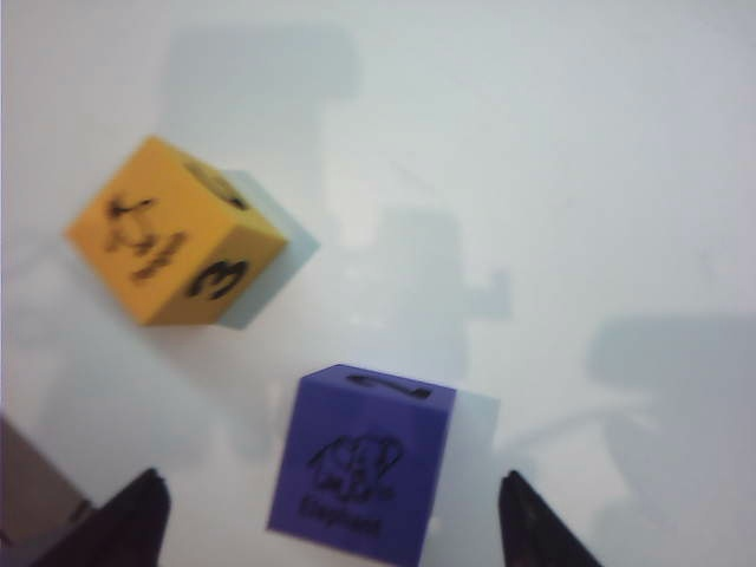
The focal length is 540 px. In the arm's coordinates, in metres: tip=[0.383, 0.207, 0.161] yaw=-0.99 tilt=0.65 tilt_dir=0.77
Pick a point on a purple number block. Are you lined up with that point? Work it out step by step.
Purple number block: pixel (360, 466)
Going straight down, the gripper lands at: (393, 419)
Error right in the picture ≈ -0.010 m
Error up in the picture ≈ -0.015 m
Picture right, in the arm's axes = (cos(yaw), sin(yaw)) = (cos(-0.99), sin(-0.99)) = (0.549, -0.836)
Picture up, in the arm's axes = (-sin(yaw), cos(yaw)) = (0.836, 0.549)
Move = error right × picture right + error up × picture up = -0.010 × (0.549, -0.836) + (-0.015) × (0.836, 0.549) = (-0.018, 0.000) m
New position = tip + move = (0.383, 0.207) + (-0.018, 0.000) = (0.365, 0.207) m
Length of the move = √((-0.018)² + 0.000²) = 0.018 m
Lined up (within 0.02 m)? 0.018 < 0.02, so yes
